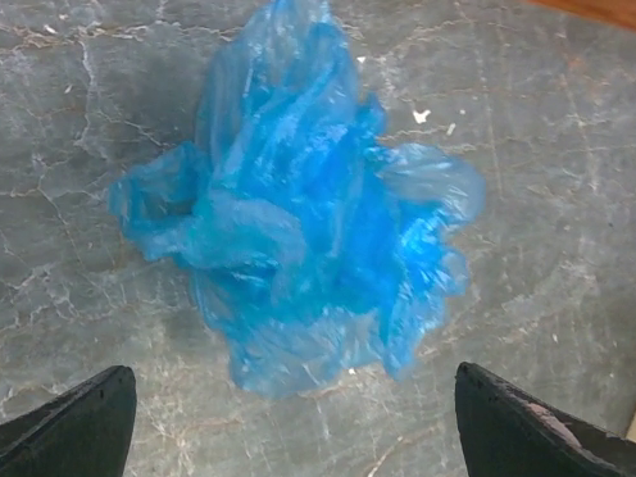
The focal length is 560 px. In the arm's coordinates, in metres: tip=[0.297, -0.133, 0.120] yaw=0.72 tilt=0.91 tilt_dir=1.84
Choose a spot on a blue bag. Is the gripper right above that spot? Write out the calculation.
Blue bag: at (304, 217)
Going straight down, the gripper lands at: (174, 332)
Error right in the image ≈ 0.019 m
Error up in the image ≈ 0.044 m
Image right, in the arm's axes = (cos(yaw), sin(yaw)) = (cos(0.72), sin(0.72)) = (0.752, 0.659)
Image up, in the arm's axes = (-sin(yaw), cos(yaw)) = (-0.659, 0.752)
Move = error right × image right + error up × image up = 0.019 × (0.752, 0.659) + 0.044 × (-0.659, 0.752) = (-0.015, 0.046) m
Goal = tip + move = (0.297, -0.133) + (-0.015, 0.046) = (0.282, -0.087) m
Length of the move = √((-0.015)² + 0.046²) = 0.048 m
Lined up (within 0.02 m)? 0.048 ≥ 0.02, so no
